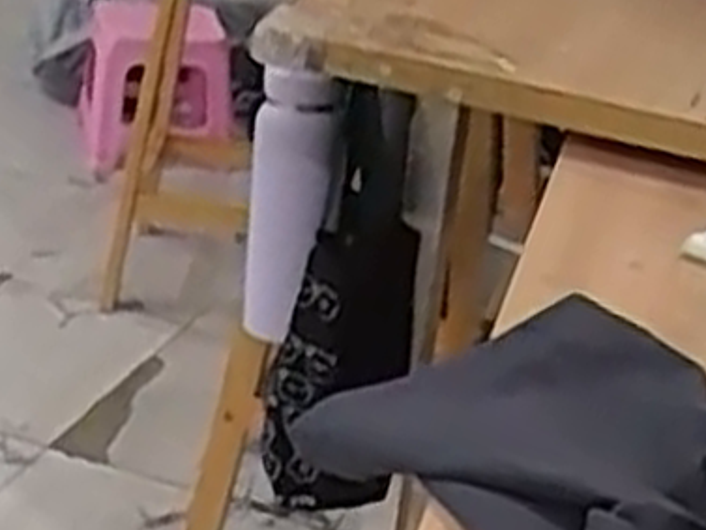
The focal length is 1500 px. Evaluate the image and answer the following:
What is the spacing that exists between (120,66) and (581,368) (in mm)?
2319

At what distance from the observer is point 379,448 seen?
2.248ft

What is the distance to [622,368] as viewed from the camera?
2.401ft

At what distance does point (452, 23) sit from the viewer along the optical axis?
1.13 meters

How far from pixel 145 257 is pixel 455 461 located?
195.5cm

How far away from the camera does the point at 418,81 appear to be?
1.08 meters

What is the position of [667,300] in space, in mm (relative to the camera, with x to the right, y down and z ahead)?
(197, 22, 928)

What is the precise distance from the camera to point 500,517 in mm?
624

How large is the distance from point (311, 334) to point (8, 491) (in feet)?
2.72

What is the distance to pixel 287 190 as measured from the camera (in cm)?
134.4

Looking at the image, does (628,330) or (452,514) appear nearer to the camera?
(452,514)

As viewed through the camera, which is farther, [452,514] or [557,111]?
[557,111]

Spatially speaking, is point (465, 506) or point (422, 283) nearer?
point (465, 506)

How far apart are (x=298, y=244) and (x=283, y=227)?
24 mm

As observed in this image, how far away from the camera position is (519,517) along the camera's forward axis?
620mm

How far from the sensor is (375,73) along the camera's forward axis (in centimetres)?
106.4

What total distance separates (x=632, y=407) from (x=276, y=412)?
0.69m

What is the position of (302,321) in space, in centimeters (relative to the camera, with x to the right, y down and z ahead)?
(-4.4, 4.9, 130.4)

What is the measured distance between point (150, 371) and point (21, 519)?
0.34 m

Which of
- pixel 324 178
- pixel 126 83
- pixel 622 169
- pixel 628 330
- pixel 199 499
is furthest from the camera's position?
pixel 126 83

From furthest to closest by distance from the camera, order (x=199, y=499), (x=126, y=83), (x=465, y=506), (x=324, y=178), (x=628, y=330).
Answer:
(x=126, y=83), (x=199, y=499), (x=324, y=178), (x=628, y=330), (x=465, y=506)

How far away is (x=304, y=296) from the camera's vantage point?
1308mm

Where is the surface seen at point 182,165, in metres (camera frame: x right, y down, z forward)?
(-0.322, -0.188, 2.860)
